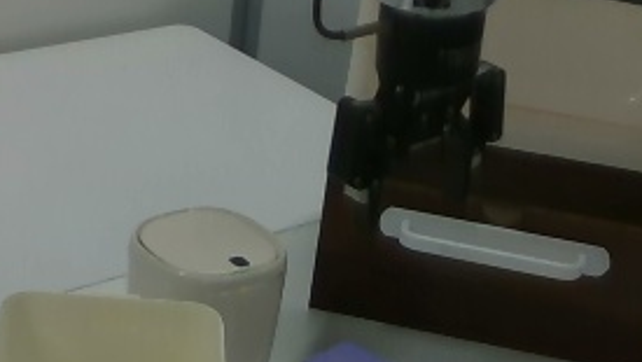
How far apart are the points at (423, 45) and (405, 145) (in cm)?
7.9
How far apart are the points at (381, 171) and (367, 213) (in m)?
0.04
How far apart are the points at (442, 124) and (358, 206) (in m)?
0.09
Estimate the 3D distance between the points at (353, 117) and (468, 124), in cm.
10.3
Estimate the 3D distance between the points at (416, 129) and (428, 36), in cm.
7.6
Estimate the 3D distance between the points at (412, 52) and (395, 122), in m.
0.06
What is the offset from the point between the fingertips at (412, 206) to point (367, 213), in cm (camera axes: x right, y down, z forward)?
-3.8, 0.9, -3.4
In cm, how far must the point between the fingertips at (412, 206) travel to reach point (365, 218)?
5.3
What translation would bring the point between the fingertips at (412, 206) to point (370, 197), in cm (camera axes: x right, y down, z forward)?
-3.7, -0.2, -4.3
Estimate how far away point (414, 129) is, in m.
1.03
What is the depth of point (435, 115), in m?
1.04
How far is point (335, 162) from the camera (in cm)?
103.4
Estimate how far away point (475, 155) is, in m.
1.09
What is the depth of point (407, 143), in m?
1.03
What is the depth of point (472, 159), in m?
1.09
